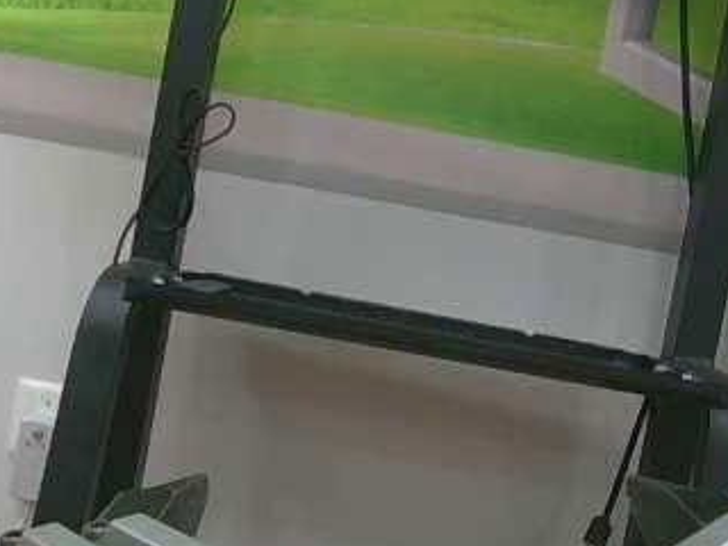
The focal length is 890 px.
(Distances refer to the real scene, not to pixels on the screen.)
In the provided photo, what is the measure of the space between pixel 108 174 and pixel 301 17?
10.44 inches

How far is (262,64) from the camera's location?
955 mm

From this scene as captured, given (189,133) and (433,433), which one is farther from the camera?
(433,433)

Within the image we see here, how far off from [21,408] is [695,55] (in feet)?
2.692

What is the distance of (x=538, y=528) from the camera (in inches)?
38.67

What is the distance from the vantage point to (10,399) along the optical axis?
0.963 m

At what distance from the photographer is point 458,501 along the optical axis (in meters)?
0.980

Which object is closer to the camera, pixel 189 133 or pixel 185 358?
pixel 189 133

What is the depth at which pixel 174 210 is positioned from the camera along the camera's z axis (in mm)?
829

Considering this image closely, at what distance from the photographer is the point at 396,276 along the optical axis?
96.7cm

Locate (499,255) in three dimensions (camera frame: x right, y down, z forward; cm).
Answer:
(14.7, -1.8, 96.8)

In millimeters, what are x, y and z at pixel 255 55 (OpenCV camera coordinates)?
(-115, -231, 955)

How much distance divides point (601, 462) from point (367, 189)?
397 millimetres

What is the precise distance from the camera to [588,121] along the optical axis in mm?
963

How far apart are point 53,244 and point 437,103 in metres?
0.438

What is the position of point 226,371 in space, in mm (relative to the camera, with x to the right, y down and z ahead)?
(-149, 108, 970)

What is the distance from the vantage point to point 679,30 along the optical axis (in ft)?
3.158

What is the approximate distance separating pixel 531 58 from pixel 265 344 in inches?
16.59

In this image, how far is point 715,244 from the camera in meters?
0.826

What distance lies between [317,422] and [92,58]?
458 mm
